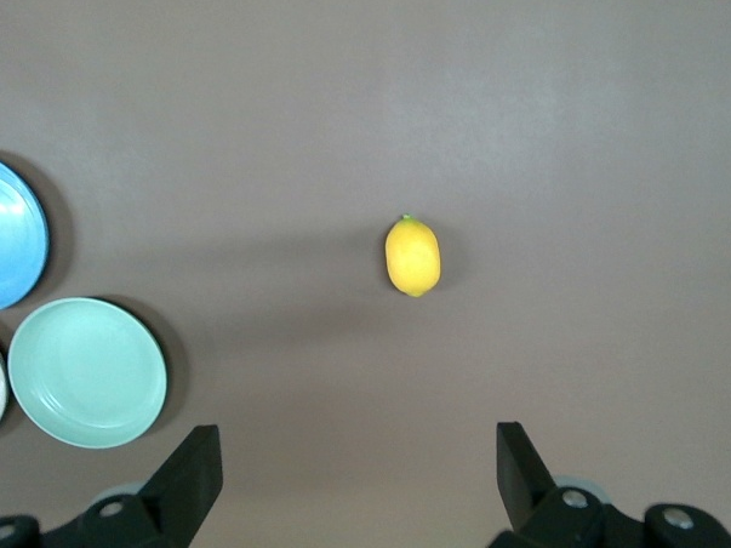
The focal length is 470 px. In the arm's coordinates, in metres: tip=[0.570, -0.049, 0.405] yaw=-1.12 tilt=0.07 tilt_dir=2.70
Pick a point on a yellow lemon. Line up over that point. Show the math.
Yellow lemon: at (413, 260)
Spot straight below the gripper: (395, 262)
Offset right in the image: about 0.020 m
Offset up in the image: about 0.004 m
Image right, in the arm's axes = (cos(yaw), sin(yaw)) = (cos(-1.12), sin(-1.12)) = (0.436, -0.900)
Image up, in the arm's axes = (-sin(yaw), cos(yaw)) = (0.900, 0.436)
Move = offset right * image right + offset up * image up = 0.020 * (0.436, -0.900) + 0.004 * (0.900, 0.436) = (0.012, -0.016) m
Goal = tip + move = (0.570, -0.049) + (0.012, -0.016) = (0.582, -0.065) m
Length of the move = sqrt(0.012^2 + (-0.016)^2) = 0.02000 m
Lined up before the move (within 0.02 m)? 0.02000 >= 0.02, so no
